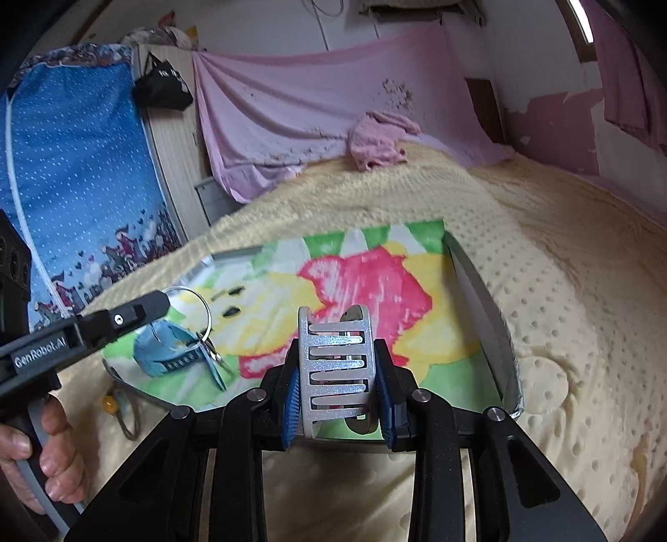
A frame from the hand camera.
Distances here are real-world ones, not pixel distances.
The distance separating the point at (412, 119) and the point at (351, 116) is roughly 14 inches.
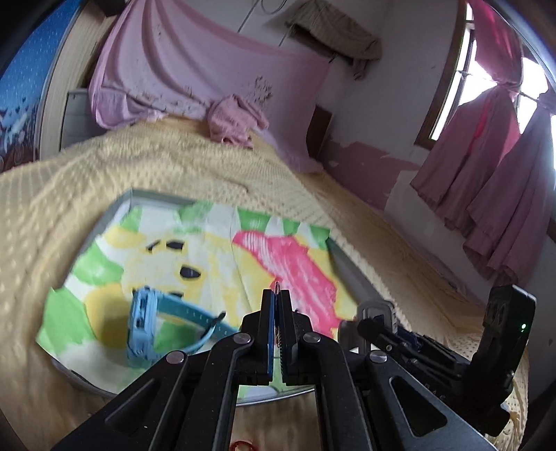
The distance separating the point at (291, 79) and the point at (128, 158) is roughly 59 inches.
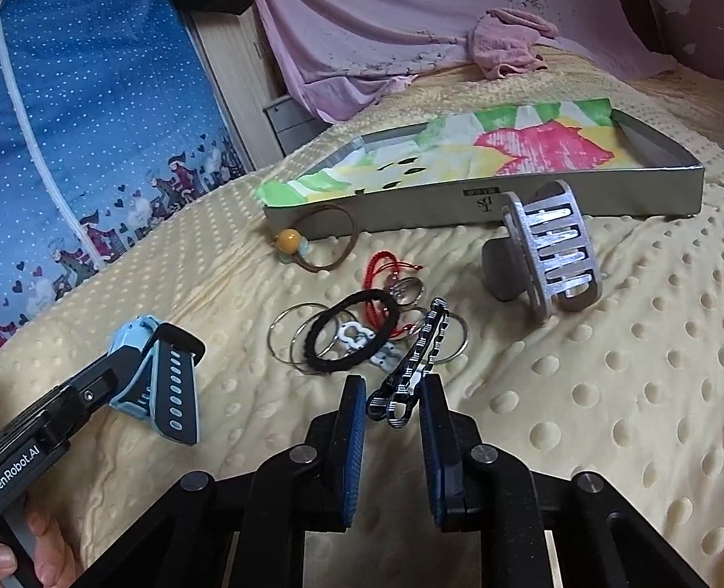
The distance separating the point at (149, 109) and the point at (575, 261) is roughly 47 inches.
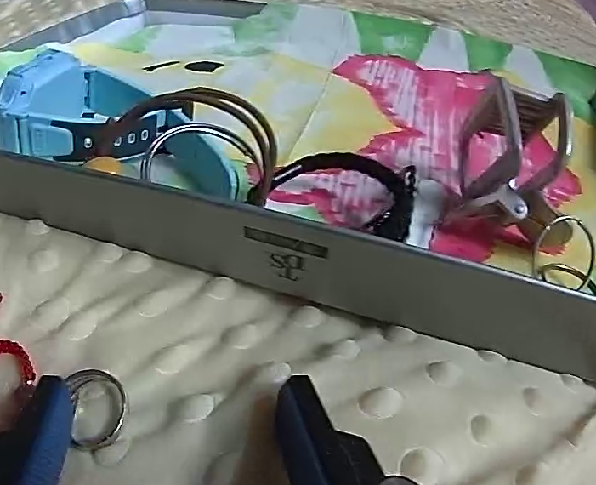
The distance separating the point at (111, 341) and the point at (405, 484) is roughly 4 inches.
